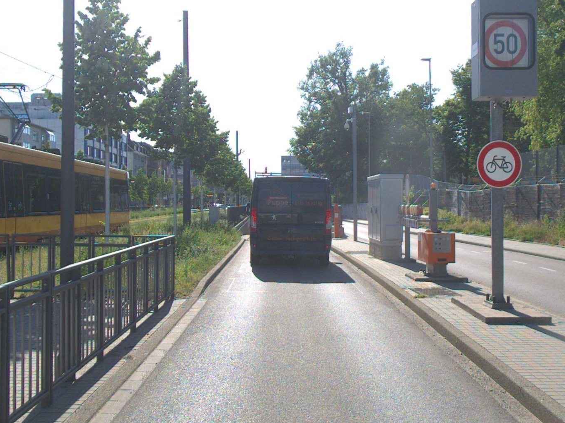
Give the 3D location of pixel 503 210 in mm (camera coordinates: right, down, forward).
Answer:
(10711, -56, 32239)

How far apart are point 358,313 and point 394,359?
2665 mm

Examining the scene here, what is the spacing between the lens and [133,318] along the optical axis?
24.9 feet

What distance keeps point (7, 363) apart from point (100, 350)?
2.08 metres

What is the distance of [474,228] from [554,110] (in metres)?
19.0

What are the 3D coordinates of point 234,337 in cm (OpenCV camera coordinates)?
(-54, 135, 756)

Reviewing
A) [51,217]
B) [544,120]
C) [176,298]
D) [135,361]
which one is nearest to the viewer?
[135,361]

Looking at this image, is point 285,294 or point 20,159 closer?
point 285,294

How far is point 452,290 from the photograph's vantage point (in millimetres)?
10493

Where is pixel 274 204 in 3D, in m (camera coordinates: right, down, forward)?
(-0.19, -0.16, 15.87)

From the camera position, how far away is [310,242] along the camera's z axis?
52.0 feet

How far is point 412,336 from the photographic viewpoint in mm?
7647

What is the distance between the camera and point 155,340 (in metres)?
7.18

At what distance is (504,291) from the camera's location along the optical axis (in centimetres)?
1064

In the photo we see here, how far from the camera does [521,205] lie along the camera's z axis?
102ft

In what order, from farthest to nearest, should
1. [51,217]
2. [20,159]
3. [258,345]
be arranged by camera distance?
[51,217], [20,159], [258,345]

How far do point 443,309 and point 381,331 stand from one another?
127cm

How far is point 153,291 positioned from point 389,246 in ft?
31.8

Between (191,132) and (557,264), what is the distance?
42.7 ft

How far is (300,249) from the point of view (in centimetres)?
1587

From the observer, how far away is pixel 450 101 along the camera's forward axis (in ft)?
238

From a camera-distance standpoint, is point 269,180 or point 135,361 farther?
point 269,180

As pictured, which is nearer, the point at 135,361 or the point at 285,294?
the point at 135,361
